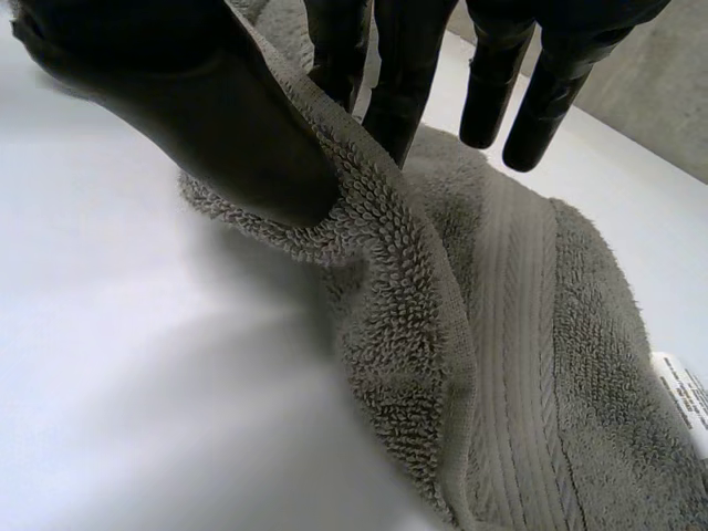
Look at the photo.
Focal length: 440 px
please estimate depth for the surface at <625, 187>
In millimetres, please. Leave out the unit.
483
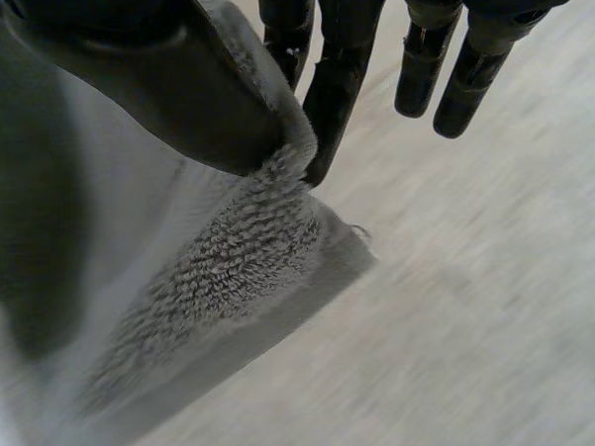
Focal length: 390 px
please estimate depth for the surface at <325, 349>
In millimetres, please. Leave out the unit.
501
